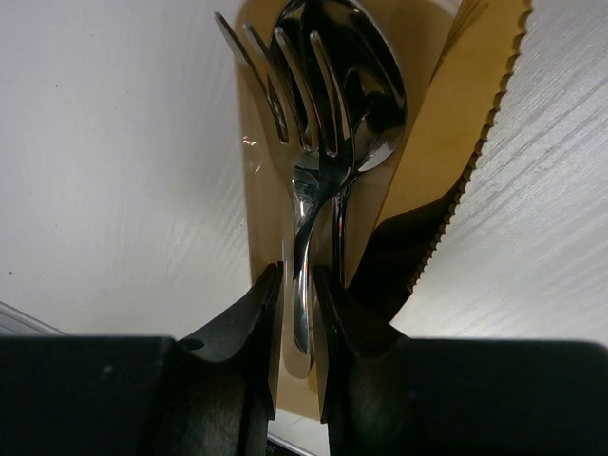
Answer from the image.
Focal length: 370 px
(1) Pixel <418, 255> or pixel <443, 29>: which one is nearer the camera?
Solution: That would be pixel <443, 29>.
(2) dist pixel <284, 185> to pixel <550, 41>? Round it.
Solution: Estimated: 8 cm.
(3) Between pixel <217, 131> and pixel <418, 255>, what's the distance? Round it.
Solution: They're about 8 cm apart.
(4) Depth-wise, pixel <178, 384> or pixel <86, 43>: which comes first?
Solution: Pixel <178, 384> is in front.
